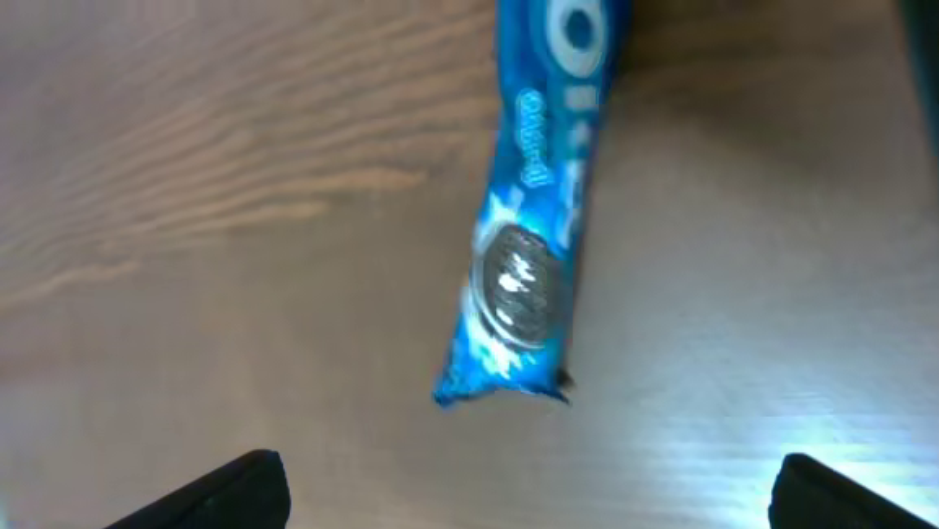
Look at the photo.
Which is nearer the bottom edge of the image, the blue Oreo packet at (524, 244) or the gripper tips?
The gripper tips are nearer the bottom of the image than the blue Oreo packet at (524, 244).
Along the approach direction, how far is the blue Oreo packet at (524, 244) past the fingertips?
About 9.9 cm, forward only.
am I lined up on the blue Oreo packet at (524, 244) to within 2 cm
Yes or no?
Yes
